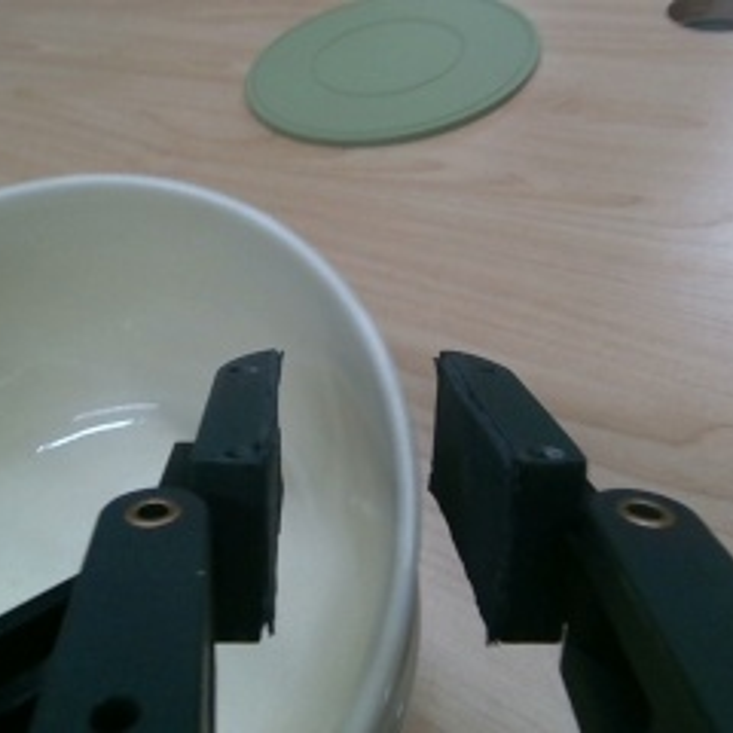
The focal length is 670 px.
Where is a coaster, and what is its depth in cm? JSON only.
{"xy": [389, 68], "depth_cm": 35.6}
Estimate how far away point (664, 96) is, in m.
0.300
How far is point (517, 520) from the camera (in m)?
0.071
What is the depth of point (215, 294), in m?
0.137
